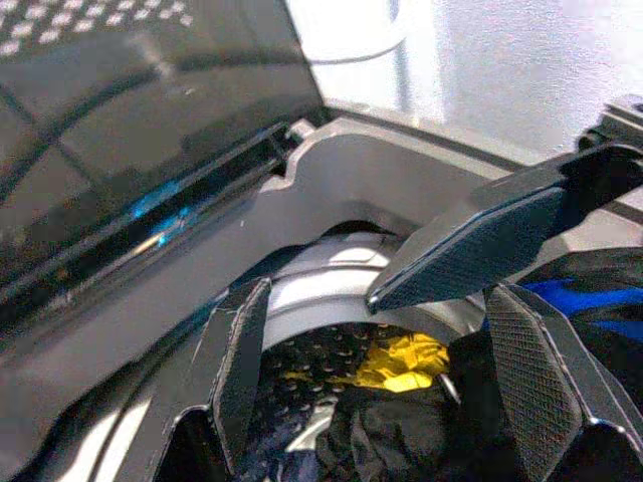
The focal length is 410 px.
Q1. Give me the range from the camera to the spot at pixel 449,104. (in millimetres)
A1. 704 millimetres.

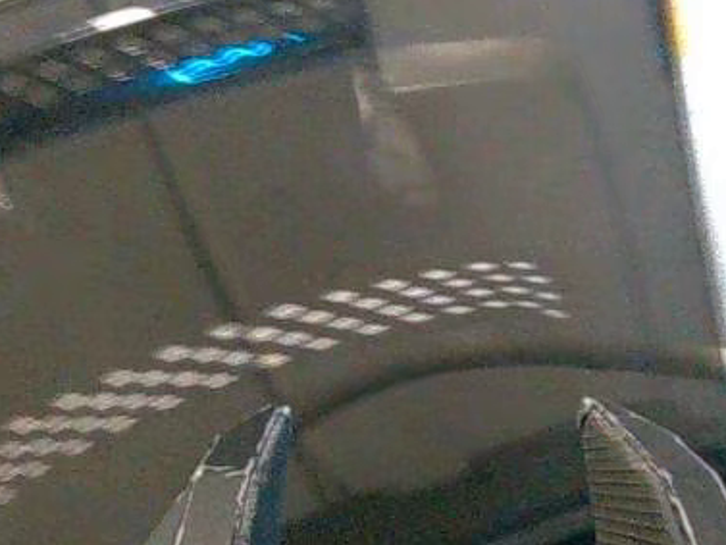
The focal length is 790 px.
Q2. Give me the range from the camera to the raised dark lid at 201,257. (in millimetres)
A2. 310 millimetres.

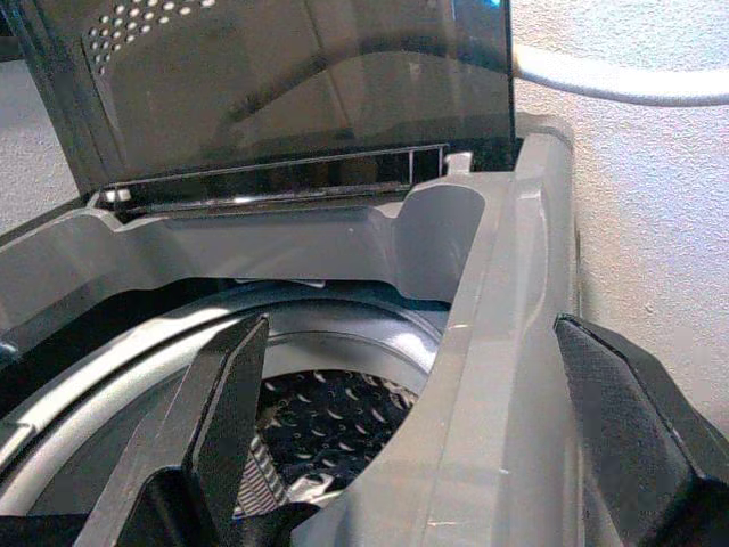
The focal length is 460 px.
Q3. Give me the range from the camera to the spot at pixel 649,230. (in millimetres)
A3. 416 millimetres.

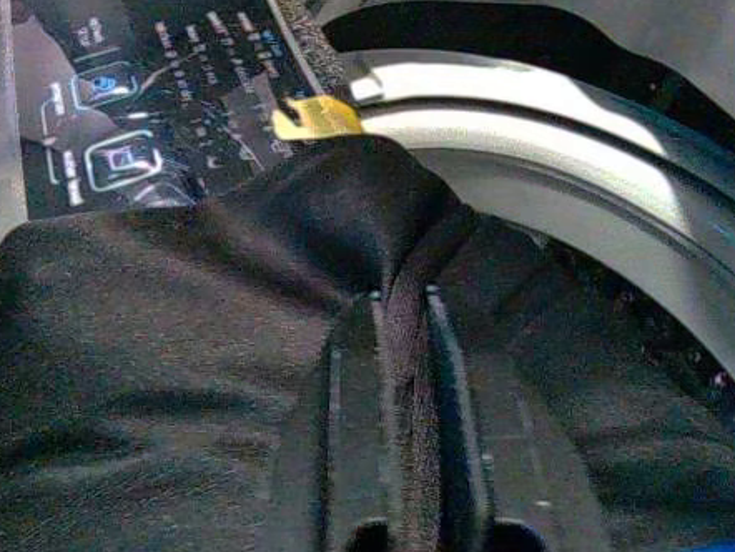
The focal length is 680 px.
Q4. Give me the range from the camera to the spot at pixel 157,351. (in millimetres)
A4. 115 millimetres.

